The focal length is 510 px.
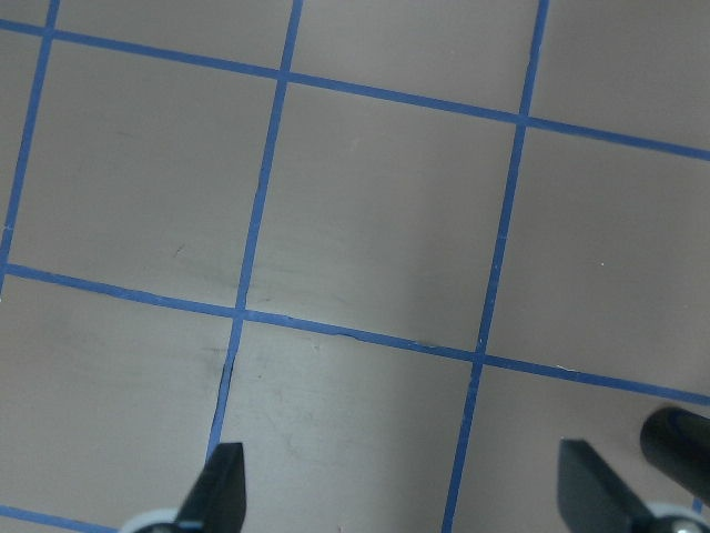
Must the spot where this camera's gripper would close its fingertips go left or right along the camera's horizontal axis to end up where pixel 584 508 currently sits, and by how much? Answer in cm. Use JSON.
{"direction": "right", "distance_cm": 4.5}

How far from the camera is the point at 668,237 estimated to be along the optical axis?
50.8 cm

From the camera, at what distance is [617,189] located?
508mm

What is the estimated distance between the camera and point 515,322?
1.664 ft

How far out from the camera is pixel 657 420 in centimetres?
49.7

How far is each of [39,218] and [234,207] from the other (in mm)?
195

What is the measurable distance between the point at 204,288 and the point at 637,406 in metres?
0.45

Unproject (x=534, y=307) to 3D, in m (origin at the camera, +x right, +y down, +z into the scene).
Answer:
(0.172, 0.041, 0.507)

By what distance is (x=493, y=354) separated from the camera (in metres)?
0.51

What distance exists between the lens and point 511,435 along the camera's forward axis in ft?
1.66

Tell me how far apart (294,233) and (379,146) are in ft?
0.40

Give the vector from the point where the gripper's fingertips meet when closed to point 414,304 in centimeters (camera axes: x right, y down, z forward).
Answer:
(4.2, -2.0, 34.7)

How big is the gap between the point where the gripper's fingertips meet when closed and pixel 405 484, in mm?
382

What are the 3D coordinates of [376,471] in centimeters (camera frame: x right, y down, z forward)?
(1.7, 20.3, 50.7)

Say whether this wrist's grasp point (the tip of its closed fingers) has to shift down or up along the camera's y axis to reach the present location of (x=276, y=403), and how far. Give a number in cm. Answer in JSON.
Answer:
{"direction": "down", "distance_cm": 7.8}

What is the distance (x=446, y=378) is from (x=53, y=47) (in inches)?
20.12

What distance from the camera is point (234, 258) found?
50.8 centimetres

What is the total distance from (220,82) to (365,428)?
1.217 ft

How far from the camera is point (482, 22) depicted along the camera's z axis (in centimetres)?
50.8

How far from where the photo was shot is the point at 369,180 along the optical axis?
0.51 metres

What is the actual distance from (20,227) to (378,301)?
0.36 meters

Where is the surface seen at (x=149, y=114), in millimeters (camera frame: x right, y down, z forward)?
(-209, -149, 509)
